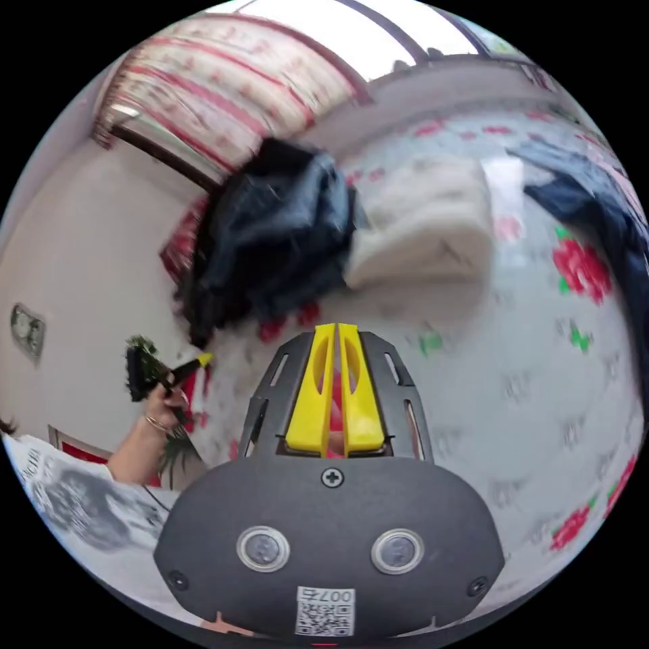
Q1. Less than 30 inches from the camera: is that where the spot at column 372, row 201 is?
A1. Yep.

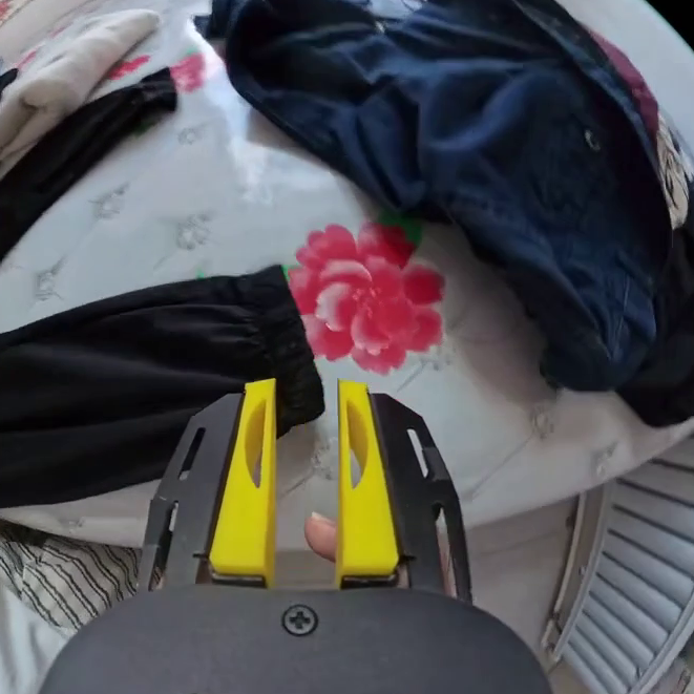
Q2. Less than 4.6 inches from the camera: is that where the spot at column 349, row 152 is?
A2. Nope.

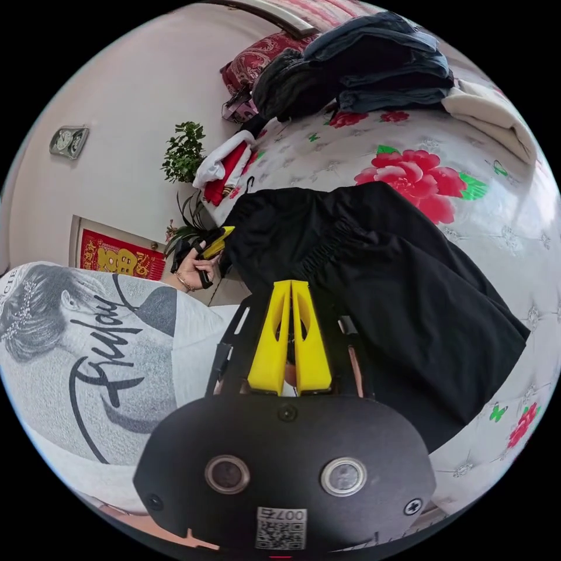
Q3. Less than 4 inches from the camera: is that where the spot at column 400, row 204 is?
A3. Nope.

